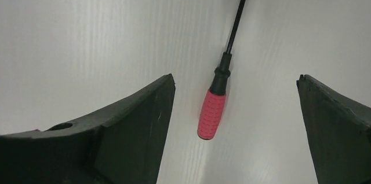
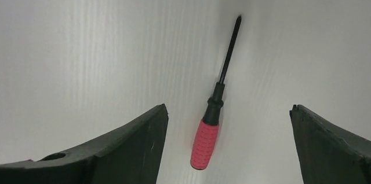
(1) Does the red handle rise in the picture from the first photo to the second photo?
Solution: No.
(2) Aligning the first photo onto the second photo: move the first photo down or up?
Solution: Down.
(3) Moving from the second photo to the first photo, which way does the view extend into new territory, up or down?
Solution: Down.
